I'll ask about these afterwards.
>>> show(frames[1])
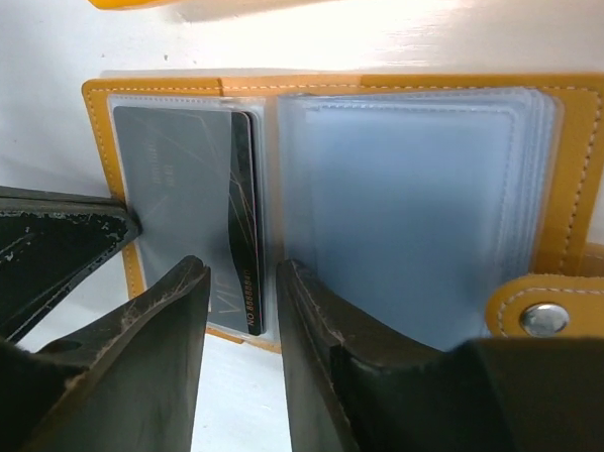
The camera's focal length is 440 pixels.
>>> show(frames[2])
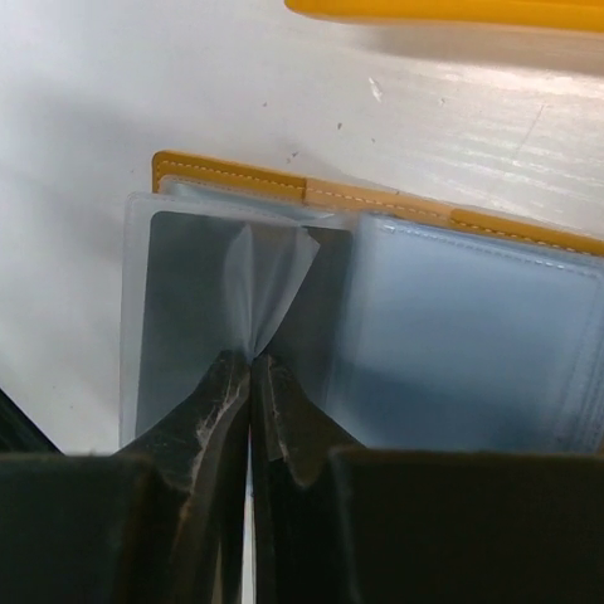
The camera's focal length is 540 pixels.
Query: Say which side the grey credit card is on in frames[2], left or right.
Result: left
